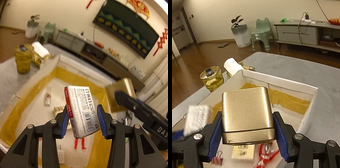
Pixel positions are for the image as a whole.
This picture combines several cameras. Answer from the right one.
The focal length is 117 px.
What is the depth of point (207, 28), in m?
3.534
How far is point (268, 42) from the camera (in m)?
1.831
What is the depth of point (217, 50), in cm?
272.3
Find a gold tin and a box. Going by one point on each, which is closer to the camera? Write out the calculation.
Gold tin: pixel (248, 114), depth ≈ 9.9 cm
Box: pixel (305, 105), depth ≈ 25.0 cm
Compare the depths: 9.9 < 25.0
Closer: gold tin
